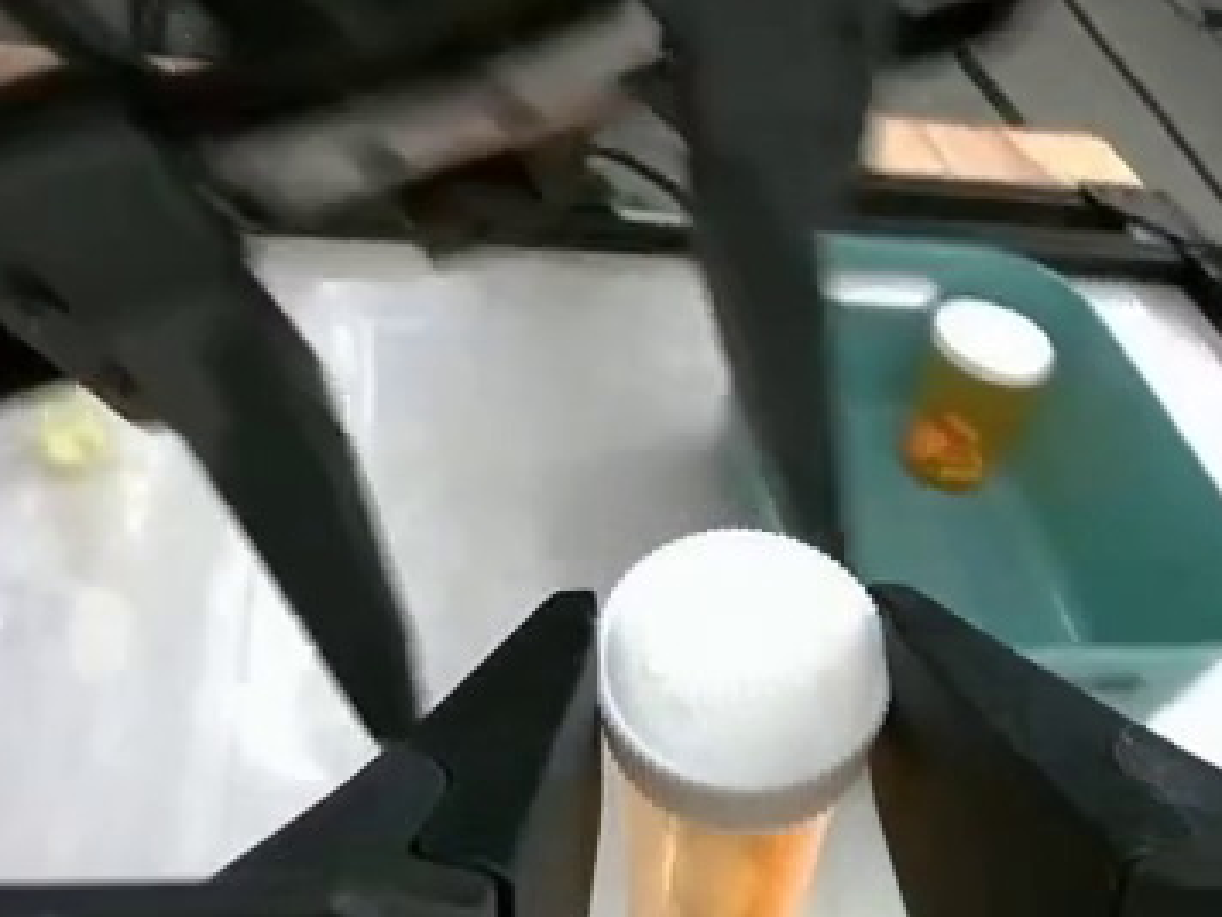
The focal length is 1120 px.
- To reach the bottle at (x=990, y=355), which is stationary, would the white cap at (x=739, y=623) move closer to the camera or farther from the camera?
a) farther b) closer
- a
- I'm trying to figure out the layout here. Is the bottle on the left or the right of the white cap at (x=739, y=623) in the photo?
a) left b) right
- b
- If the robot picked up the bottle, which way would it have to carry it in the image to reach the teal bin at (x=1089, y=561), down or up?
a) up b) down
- b
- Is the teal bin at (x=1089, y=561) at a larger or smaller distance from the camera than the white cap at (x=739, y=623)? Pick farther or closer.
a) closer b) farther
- b
